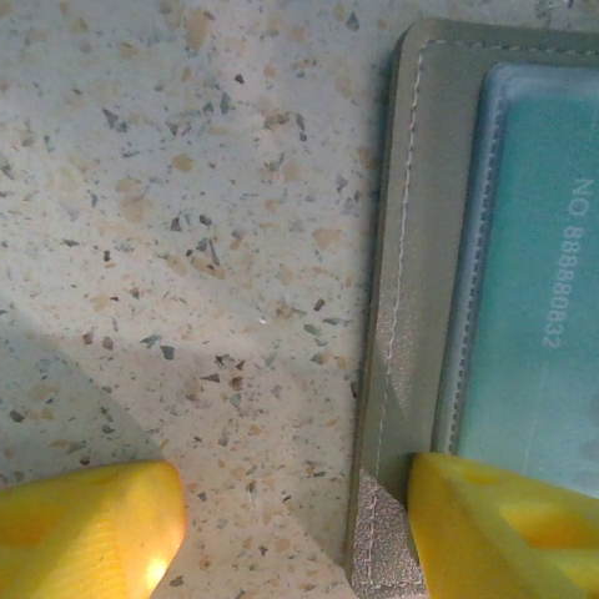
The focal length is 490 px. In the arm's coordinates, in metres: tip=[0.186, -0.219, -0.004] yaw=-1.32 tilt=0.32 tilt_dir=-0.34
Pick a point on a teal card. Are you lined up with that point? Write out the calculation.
Teal card: pixel (560, 379)
Going straight down, the gripper lands at: (286, 477)
Offset right in the picture: about 0.049 m
Offset up in the picture: about 0.019 m
Picture right, in the arm's axes = (cos(yaw), sin(yaw)) = (cos(-1.32), sin(-1.32)) = (0.248, -0.969)
Picture up, in the arm's axes = (-sin(yaw), cos(yaw)) = (0.969, 0.248)
Move = offset right * picture right + offset up * picture up = 0.049 * (0.248, -0.969) + 0.019 * (0.969, 0.248) = (0.031, -0.043) m
Target = tip + move = (0.186, -0.219) + (0.031, -0.043) = (0.217, -0.262) m
Length of the move = sqrt(0.031^2 + (-0.043)^2) = 0.053 m
Lined up (within 0.02 m)? 0.053 >= 0.02, so no
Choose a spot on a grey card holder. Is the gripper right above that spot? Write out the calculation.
Grey card holder: pixel (444, 56)
Going straight down, the gripper lands at: (286, 477)
Offset right in the picture: about 0.025 m
Offset up in the picture: about 0.074 m
Picture right, in the arm's axes = (cos(yaw), sin(yaw)) = (cos(-1.32), sin(-1.32)) = (0.248, -0.969)
Picture up, in the arm's axes = (-sin(yaw), cos(yaw)) = (0.969, 0.248)
Move = offset right * picture right + offset up * picture up = 0.025 * (0.248, -0.969) + 0.074 * (0.969, 0.248) = (0.078, -0.006) m
Target = tip + move = (0.186, -0.219) + (0.078, -0.006) = (0.264, -0.225) m
Length of the move = sqrt(0.078^2 + (-0.006)^2) = 0.078 m
Lined up (within 0.02 m)? 0.078 >= 0.02, so no
